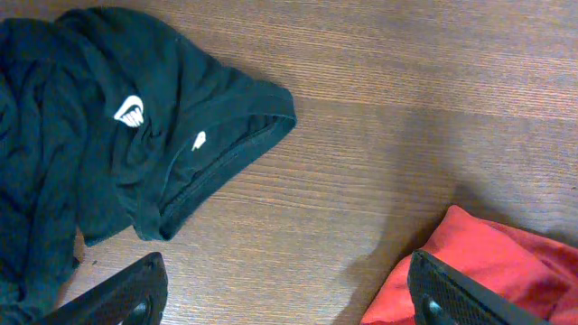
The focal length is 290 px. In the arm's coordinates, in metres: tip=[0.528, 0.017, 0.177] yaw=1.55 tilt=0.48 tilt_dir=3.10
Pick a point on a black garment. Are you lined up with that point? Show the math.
Black garment: pixel (117, 96)
Where the gripper would land: (286, 203)
Error right in the image ≈ -0.142 m
Error up in the image ≈ 0.090 m
Image right, in the arm's axes = (cos(yaw), sin(yaw)) = (cos(1.55), sin(1.55)) = (0.021, 1.000)
Image up, in the arm's axes = (-sin(yaw), cos(yaw)) = (-1.000, 0.021)
Move = error right × image right + error up × image up = -0.142 × (0.021, 1.000) + 0.090 × (-1.000, 0.021) = (-0.093, -0.140) m
Target = tip + move = (0.528, 0.017) + (-0.093, -0.140) = (0.435, -0.123) m
Distance to move = √((-0.093)² + (-0.140)²) = 0.168 m
Lined up (within 0.02 m)? 0.168 ≥ 0.02, so no
